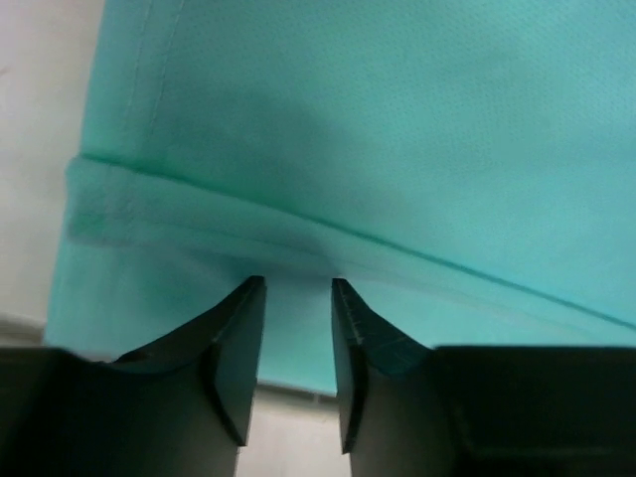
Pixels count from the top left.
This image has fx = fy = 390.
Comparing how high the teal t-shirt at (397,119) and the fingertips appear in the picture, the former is higher.
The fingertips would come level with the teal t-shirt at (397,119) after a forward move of 2.3 centimeters.
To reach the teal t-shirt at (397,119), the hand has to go right.
